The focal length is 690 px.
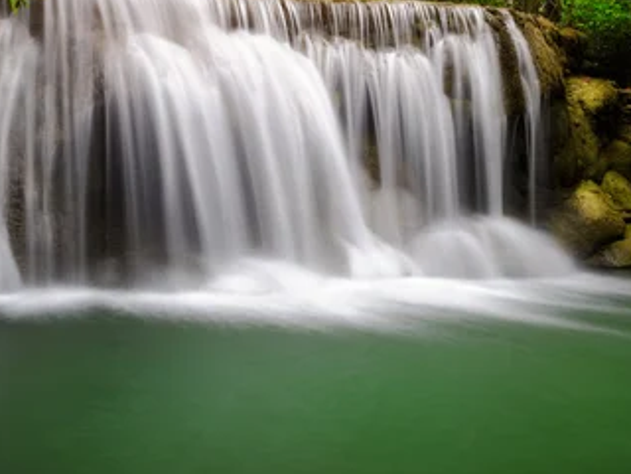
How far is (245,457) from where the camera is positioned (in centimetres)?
292

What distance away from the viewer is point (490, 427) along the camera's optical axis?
3.34m

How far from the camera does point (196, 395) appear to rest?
3.60 meters

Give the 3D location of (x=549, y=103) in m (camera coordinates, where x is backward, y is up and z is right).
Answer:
(-9.89, 1.90, 3.31)

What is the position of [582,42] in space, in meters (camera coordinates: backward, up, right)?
(-11.14, 3.13, 4.29)

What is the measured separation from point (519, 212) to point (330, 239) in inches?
129

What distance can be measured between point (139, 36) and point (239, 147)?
157 centimetres

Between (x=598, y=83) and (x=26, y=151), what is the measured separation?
27.3ft

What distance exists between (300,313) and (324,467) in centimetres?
280

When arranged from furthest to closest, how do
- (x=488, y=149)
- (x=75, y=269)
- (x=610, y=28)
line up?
(x=610, y=28)
(x=488, y=149)
(x=75, y=269)

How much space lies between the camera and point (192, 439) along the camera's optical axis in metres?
3.07

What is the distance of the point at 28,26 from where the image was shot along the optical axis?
6.44m

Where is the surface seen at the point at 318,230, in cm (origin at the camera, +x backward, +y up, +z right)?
(-780, 9, 3)

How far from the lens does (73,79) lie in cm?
656

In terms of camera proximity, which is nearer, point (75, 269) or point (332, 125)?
point (75, 269)

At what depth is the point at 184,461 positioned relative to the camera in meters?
2.86

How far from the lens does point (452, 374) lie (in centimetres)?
415

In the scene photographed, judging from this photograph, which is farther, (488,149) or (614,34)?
(614,34)

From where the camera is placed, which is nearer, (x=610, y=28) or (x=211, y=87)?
(x=211, y=87)

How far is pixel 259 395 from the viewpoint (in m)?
3.65

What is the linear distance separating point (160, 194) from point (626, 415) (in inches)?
185

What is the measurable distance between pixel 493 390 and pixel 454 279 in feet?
13.6

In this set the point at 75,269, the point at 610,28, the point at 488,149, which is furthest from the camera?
the point at 610,28
